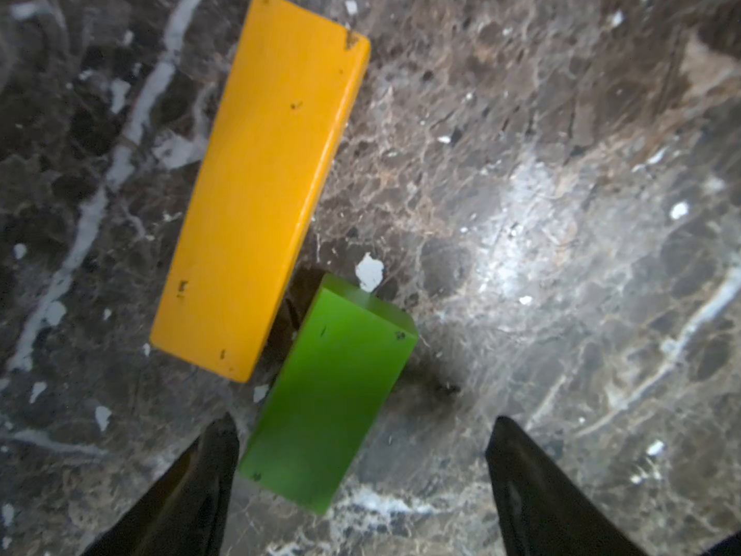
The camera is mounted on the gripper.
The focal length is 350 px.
Q: Within 30mm, is the end effector aimed at the long yellow bar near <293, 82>?
A: No.
Q: Within 10mm, is the end effector aimed at the dark green block near <355, 340>?
A: No.
Q: find the forward offset of the long yellow bar from the fingertips along the approach axis
(Unit: mm) No need to be exact.
A: 28mm.
Q: How far forward must the end effector still travel before its fingertips come level with the dark green block near <355, 340>? (Unit: mm) No need to be exact.
A: 9mm.
